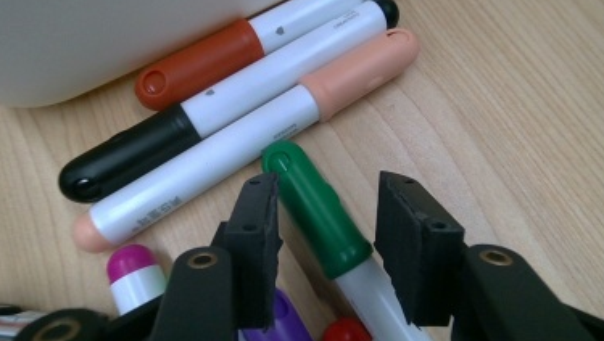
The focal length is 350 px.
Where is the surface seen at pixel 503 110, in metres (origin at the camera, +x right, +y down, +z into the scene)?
(0.078, -0.023, 0.136)

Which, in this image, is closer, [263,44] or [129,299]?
[129,299]

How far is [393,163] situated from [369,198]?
0.016 metres

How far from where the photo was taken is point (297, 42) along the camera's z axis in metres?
0.127

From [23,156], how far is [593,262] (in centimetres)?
20.7

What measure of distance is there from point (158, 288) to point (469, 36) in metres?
0.150

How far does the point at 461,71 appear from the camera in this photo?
14.0cm

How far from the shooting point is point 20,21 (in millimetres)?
90

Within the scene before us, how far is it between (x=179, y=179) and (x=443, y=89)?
4.10 inches

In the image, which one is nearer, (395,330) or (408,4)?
(395,330)

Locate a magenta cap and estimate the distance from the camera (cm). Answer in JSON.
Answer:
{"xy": [131, 267], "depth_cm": 10.4}

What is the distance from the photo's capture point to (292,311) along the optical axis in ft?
0.345

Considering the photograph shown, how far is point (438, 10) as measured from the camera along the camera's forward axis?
0.148 m

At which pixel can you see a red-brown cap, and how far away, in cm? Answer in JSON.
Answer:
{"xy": [200, 61], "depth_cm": 12.2}

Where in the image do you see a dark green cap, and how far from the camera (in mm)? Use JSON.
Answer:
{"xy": [318, 206], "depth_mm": 109}

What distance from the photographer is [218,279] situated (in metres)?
0.060

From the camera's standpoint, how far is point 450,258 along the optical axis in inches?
2.67

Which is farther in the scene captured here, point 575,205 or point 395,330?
point 575,205

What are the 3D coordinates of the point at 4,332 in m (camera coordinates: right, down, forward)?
(-0.078, 0.042, 0.090)

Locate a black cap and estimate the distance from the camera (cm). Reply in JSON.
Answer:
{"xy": [128, 155], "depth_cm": 11.2}

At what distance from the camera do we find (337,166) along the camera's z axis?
12.8 centimetres
